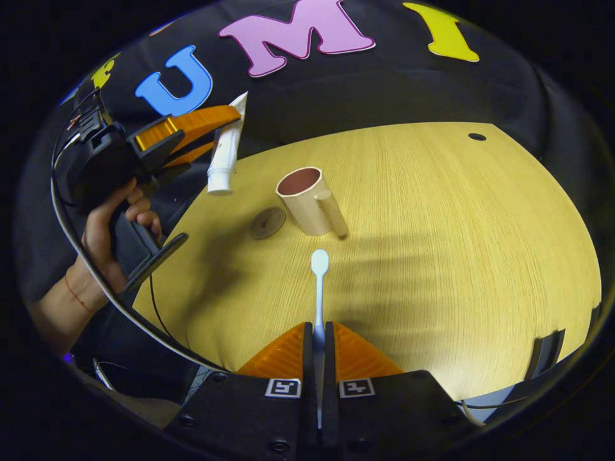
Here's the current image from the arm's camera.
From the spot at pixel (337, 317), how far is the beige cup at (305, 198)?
approx. 18.6 centimetres
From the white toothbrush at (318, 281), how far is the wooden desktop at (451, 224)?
approx. 23.2 centimetres
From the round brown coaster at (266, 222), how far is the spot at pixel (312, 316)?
approx. 24.9 centimetres
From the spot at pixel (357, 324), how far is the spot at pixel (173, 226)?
approx. 107.5 centimetres
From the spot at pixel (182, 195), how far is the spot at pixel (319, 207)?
approx. 89.2 centimetres
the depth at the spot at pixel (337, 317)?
approx. 23.8 centimetres
